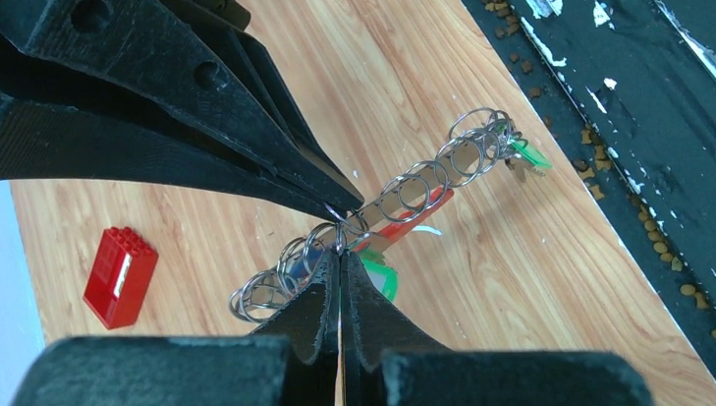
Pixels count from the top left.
pixel column 292, row 129 distance to camera (inches)	6.5
camera proximity pixel column 278, row 230 vs pixel column 187, row 212	pixel column 278, row 230
estimated 3D distance, pixel column 125, row 101 to pixel column 187, row 212 (inches)	14.6
pixel column 125, row 101 camera distance (inches)	4.2
